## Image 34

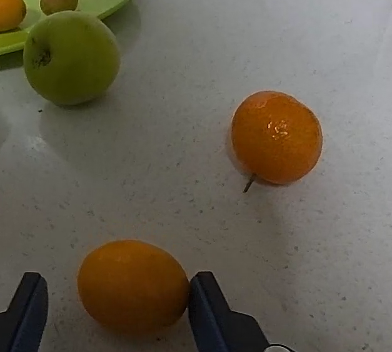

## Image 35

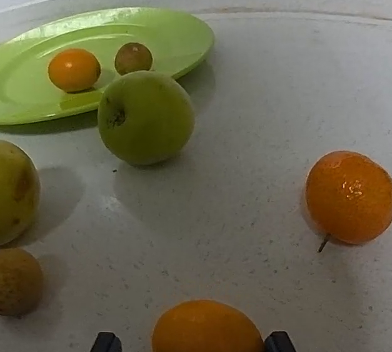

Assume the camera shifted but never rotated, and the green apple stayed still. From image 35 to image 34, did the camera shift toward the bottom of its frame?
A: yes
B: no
A
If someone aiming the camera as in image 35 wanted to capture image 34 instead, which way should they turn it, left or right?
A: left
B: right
B
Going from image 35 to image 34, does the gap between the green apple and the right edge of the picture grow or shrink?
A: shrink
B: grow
B
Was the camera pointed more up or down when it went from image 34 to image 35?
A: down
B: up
B
